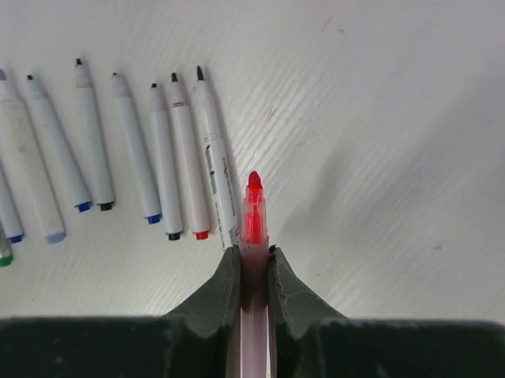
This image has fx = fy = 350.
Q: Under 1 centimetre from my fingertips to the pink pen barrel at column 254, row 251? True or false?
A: False
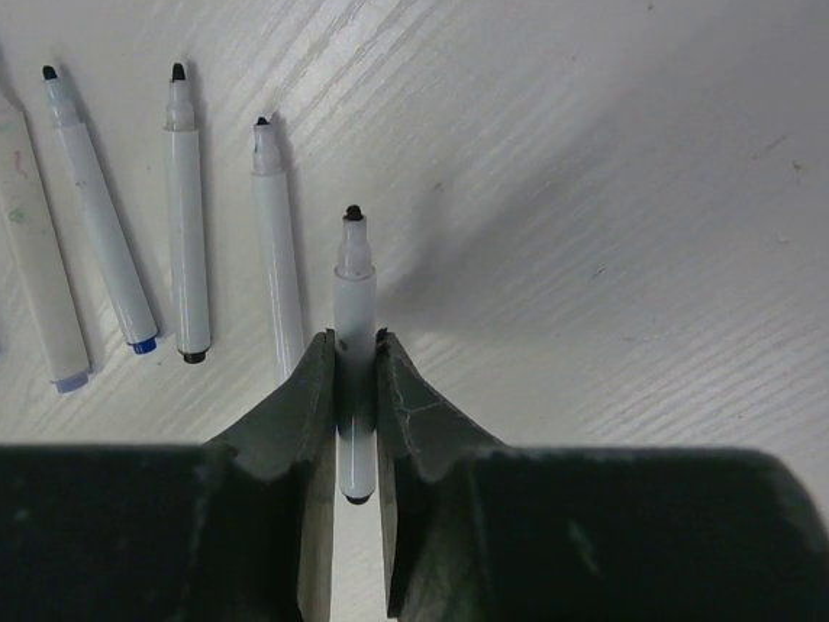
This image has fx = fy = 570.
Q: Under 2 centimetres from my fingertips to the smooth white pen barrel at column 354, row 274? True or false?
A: False
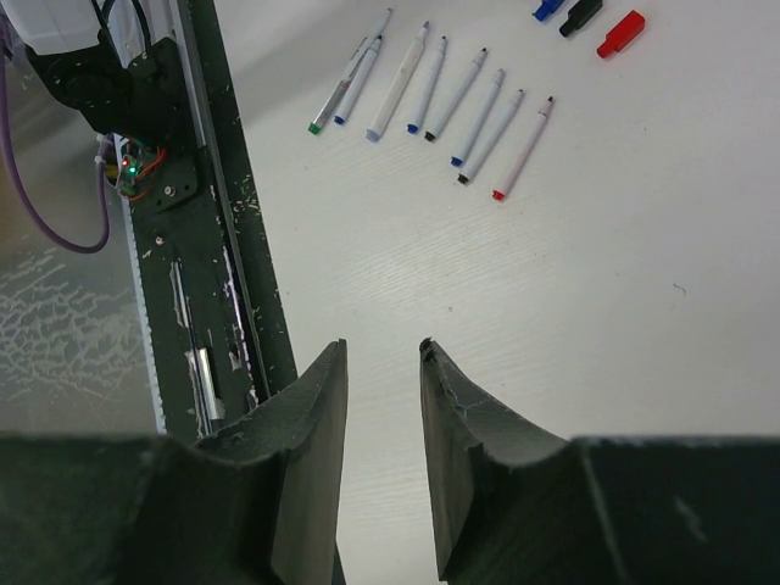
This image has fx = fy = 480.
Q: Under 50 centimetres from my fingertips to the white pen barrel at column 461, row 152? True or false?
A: True
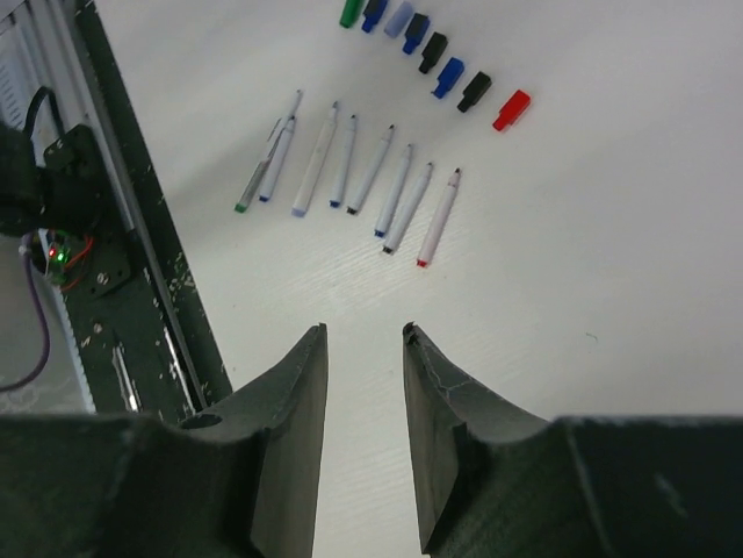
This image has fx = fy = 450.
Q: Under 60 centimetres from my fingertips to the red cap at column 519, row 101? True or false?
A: True
